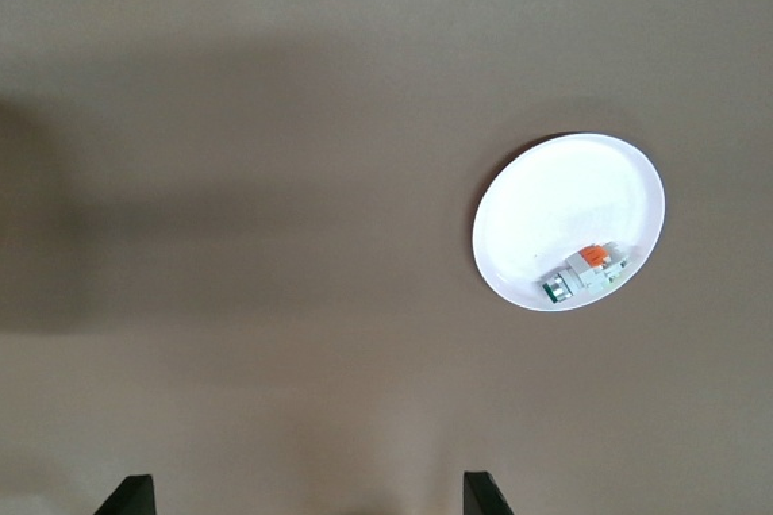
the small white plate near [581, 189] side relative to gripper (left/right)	right
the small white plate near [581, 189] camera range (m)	0.507
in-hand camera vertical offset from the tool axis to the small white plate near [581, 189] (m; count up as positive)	0.119
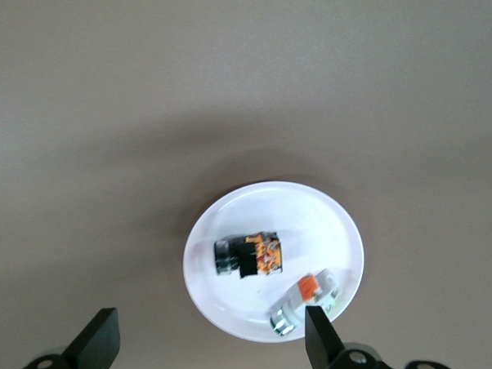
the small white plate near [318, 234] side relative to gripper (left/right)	right
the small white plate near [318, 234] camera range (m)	0.332
